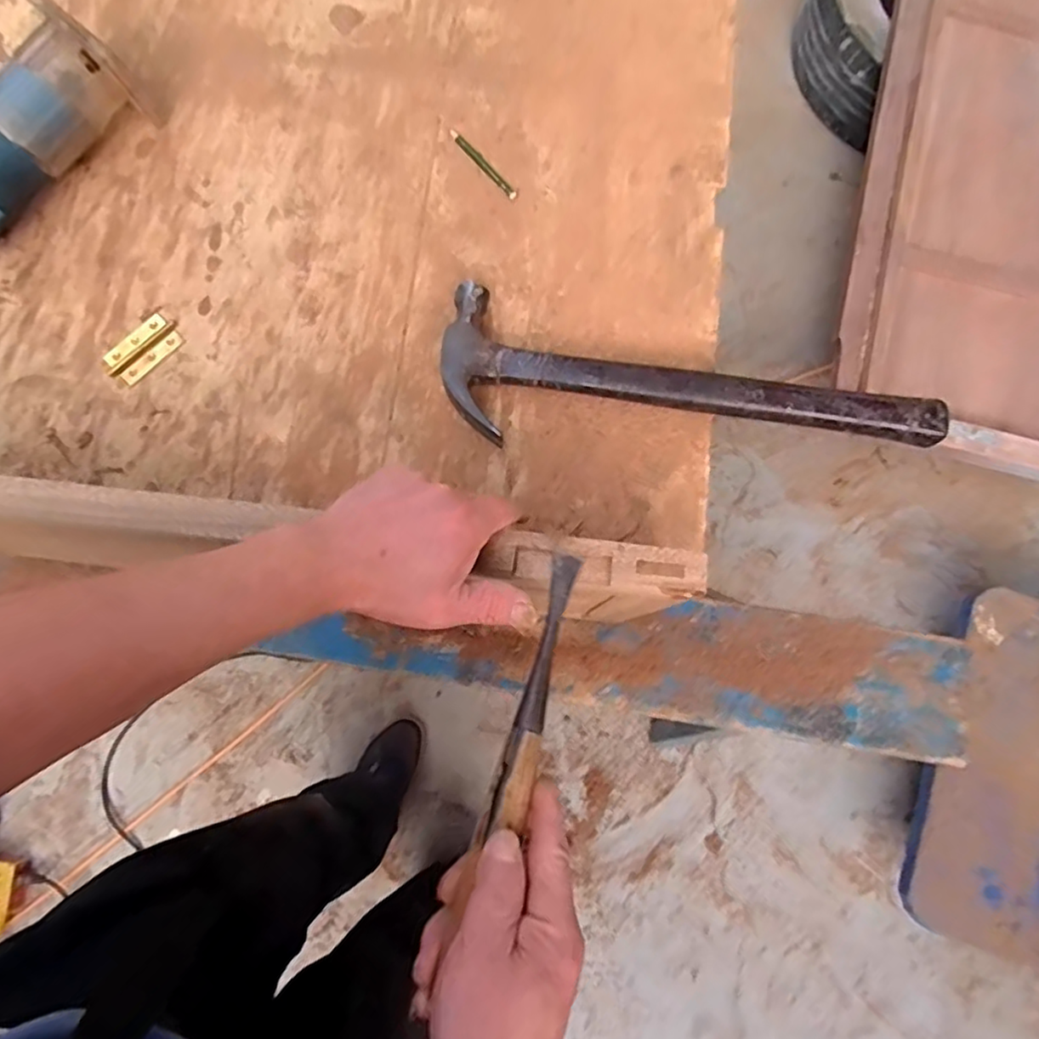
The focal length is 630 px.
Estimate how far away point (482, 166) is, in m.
0.585
